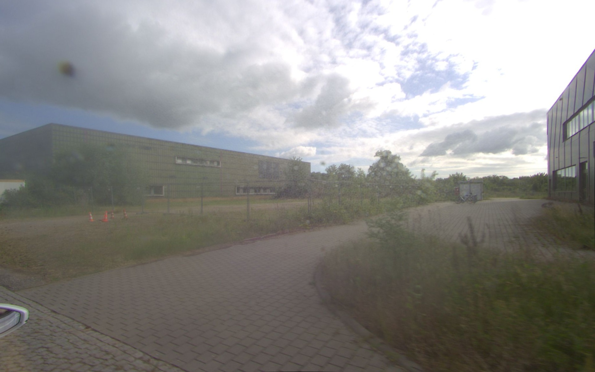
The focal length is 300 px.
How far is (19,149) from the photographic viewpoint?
151 feet

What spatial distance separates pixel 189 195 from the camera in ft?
187

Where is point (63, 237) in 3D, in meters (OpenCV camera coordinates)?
(-8.21, 1.55, 10.69)

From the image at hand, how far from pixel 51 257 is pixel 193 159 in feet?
174

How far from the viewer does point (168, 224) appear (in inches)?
562

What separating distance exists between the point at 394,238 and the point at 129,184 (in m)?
31.6

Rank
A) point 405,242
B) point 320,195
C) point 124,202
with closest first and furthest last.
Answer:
point 405,242 < point 124,202 < point 320,195

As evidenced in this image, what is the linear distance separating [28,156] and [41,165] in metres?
5.07

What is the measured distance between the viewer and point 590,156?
21.3 m

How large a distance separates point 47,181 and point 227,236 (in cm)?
2686

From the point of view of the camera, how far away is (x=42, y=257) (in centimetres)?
741

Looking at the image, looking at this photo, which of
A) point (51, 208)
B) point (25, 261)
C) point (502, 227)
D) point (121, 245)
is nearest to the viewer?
point (25, 261)

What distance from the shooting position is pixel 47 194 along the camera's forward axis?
26.4 metres

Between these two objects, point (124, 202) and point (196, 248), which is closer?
point (196, 248)

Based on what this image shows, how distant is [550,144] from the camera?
1365 inches

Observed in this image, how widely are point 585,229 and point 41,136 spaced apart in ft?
180

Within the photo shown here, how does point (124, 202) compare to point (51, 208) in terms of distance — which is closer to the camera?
point (51, 208)

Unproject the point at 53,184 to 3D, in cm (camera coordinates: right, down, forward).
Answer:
(-2167, -58, 2697)

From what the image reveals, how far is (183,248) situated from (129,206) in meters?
21.5

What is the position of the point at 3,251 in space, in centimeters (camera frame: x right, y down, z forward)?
(-797, 156, 825)

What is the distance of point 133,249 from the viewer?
27.0 feet

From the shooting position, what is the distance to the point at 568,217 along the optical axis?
9123 millimetres

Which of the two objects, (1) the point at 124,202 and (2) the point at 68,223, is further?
(1) the point at 124,202
